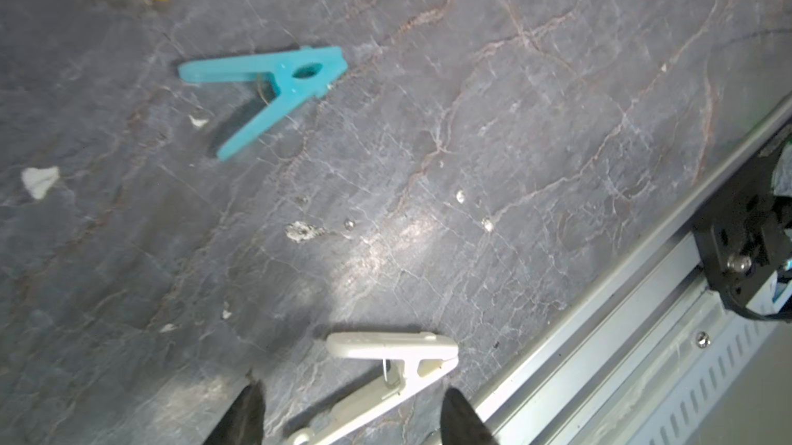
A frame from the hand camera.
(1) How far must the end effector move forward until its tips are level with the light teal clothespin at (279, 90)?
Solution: 6.1 centimetres
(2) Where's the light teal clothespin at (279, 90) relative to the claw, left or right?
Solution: left
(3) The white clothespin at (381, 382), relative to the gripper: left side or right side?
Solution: right
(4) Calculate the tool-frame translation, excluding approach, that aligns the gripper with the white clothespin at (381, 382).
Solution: 1.4 centimetres to the right, 4.2 centimetres down
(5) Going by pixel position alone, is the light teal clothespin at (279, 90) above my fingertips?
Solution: yes
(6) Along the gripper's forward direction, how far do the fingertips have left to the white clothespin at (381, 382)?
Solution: 3.8 centimetres
